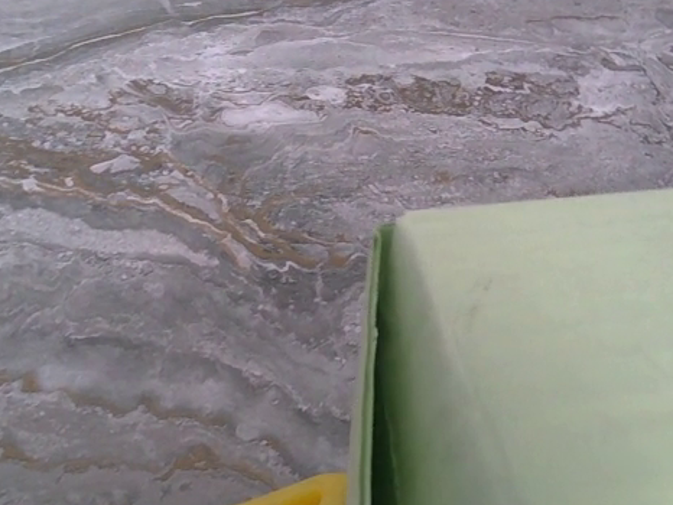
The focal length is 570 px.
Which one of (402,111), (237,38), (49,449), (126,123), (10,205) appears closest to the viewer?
(49,449)

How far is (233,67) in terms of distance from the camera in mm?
257

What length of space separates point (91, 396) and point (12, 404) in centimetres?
2.0

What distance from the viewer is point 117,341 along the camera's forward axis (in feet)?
0.549

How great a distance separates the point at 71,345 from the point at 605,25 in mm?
325

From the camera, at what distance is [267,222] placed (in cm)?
20.3

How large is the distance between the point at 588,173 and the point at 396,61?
4.11 inches

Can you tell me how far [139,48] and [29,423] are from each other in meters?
0.172

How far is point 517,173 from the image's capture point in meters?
0.235

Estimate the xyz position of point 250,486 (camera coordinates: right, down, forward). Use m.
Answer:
(-0.022, 0.061, 0.145)

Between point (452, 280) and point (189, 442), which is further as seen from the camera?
point (189, 442)

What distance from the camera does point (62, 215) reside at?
0.637 feet

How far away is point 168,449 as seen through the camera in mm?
149

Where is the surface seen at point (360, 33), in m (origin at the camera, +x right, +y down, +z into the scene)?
(0.012, -0.108, 0.287)

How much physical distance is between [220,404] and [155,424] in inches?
0.70

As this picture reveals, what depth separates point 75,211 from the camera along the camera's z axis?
0.644 ft

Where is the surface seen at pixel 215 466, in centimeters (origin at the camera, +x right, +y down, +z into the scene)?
(-3.2, 5.6, 14.7)

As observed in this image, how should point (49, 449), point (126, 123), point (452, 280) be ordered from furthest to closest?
point (126, 123) → point (49, 449) → point (452, 280)

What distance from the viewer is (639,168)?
24.8 cm

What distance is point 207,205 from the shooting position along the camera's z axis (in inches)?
8.05

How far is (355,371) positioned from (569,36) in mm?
245

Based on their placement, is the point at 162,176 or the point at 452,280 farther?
the point at 162,176

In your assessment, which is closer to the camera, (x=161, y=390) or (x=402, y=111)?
(x=161, y=390)
